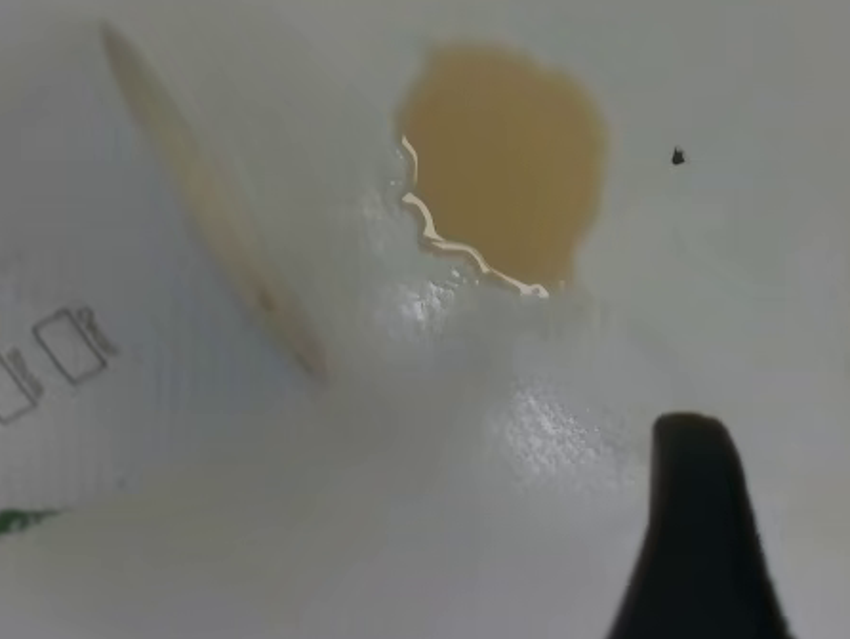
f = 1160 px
Input: Looking at the stain at (x=502, y=134), how wide is it?
Output: About 59 mm.
